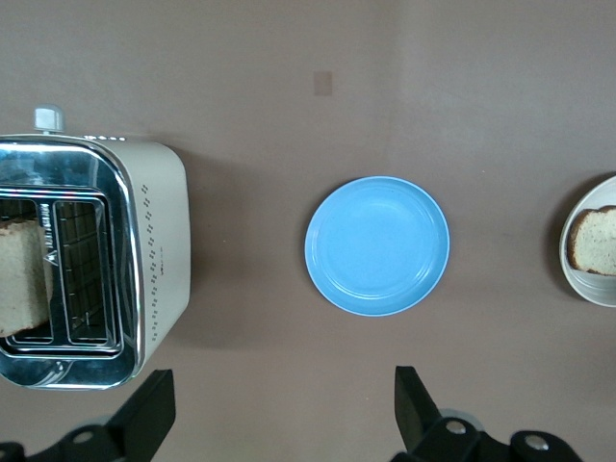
Would the toaster get closer to the centre if the camera's view shifted left?
a) yes
b) no
a
Suppose two copies of the toaster slid sideways at the same speed in opposite directions. Which way, left or right, is the one that exits the photo first going?
a) right
b) left
b
